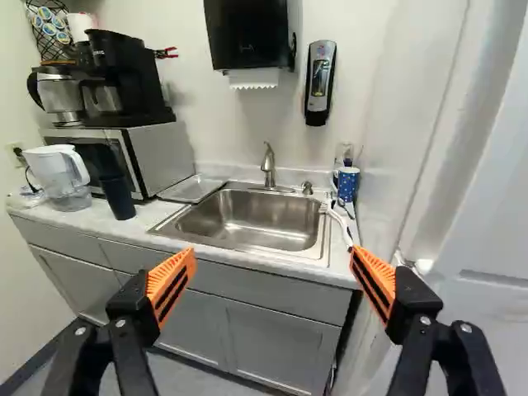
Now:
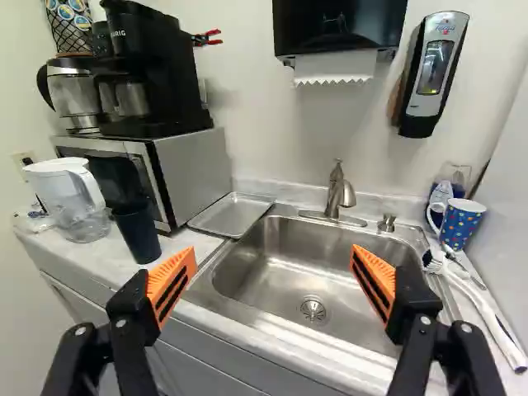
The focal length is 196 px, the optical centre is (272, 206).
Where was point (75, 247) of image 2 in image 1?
[64, 215]
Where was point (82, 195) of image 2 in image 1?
[72, 171]
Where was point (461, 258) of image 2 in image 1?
[348, 205]
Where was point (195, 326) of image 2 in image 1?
[163, 251]
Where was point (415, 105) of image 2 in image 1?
[311, 103]
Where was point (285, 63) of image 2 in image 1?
[223, 74]
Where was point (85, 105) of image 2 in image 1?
[69, 103]
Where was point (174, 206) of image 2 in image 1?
[145, 180]
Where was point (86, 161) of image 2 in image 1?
[72, 146]
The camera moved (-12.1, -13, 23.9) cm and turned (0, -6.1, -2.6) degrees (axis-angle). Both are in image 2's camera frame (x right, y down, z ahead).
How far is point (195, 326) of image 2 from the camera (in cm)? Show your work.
Match in image 1: (163, 251)
Lens distortion: small
With the camera's turn undone = (163, 251) rotated by (0, 6.1, 2.6) degrees = (187, 244)
Parallax in y = 244 - 326 = -82 px
Pixels from centre = 244 - 206 = 38 px
Depth = (focal length * move down - pixels from centre * move ahead) / parallax = (196 * (-13) - 38 * 23.9) / (-82) = (-2548 - 908.2) / (-82) = -3456.2 / (-82) = 42.1 cm
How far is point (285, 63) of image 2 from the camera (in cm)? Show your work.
Match in image 1: (223, 74)
Lens distortion: small
With the camera's turn undone = (223, 74) rotated by (0, 6.1, 2.6) degrees = (251, 75)
Parallax in x = 251 - 285 = -34 px
Pixels from centre = 251 - 272 = -21 px
Depth = (focal length * move right - pixels from centre * move ahead) / parallax = (196 * (-12.1) - (-21) * 23.9) / (-34) = (-2371.6 - (-501.9)) / (-34) = -1869.7 / (-34) = 55.0 cm
